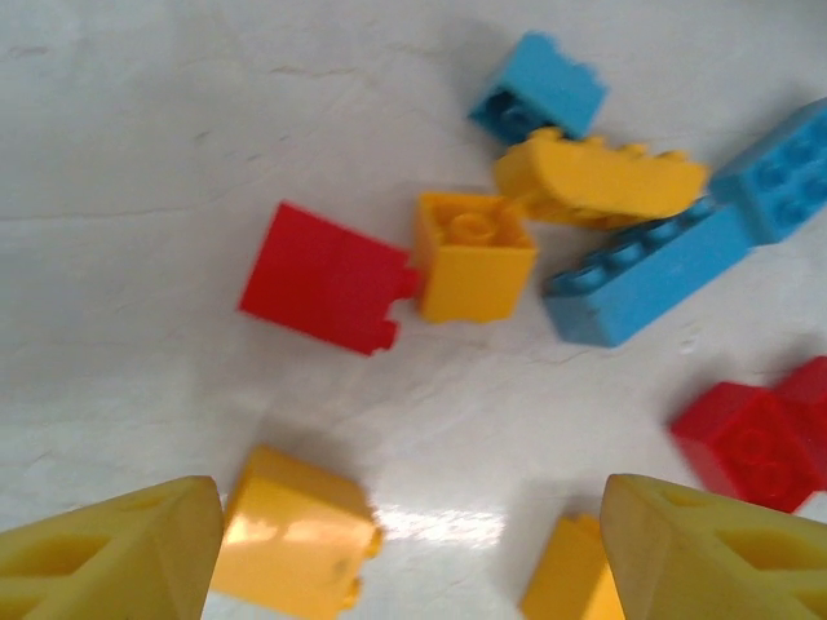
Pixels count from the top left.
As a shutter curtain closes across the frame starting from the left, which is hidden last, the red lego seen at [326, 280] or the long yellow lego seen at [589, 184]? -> the long yellow lego
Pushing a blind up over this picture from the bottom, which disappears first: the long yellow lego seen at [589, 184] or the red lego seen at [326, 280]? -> the red lego
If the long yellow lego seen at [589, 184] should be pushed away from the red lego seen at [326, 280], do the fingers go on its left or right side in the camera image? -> left
